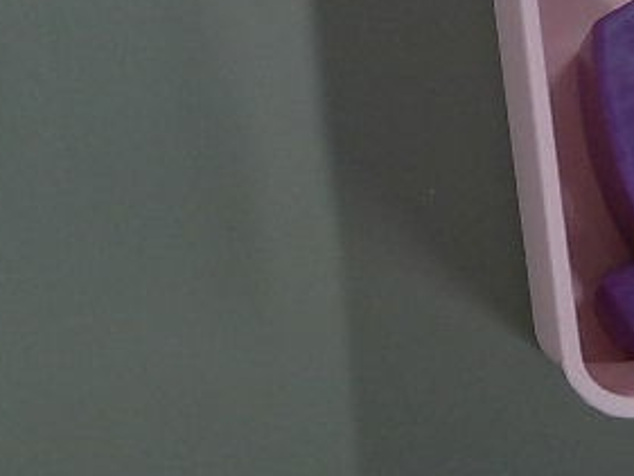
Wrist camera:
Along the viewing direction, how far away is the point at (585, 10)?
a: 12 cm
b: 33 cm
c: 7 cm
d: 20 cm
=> b
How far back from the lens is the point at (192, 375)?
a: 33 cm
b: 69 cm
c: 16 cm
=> a
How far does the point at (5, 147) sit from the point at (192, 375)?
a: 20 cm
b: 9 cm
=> b
